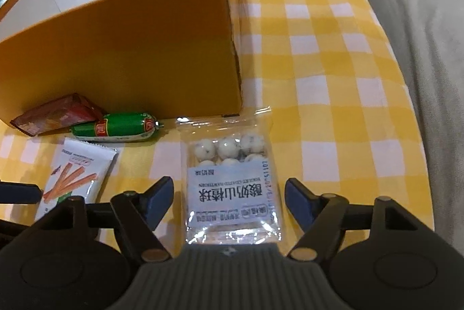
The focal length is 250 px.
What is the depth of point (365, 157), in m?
0.168
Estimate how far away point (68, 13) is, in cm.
11.4
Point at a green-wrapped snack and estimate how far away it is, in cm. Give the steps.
Position in the image: (131, 127)
Edge pixels: (116, 113), (117, 142)
Apparent size = √((117 - 116)² + (142 - 113)²) = 29 px
Real size ≈ 2.3 cm
Distance = focal length · real size / apparent size = 250 · 2.3 / 29 = 19.8 cm
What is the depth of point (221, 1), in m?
0.117
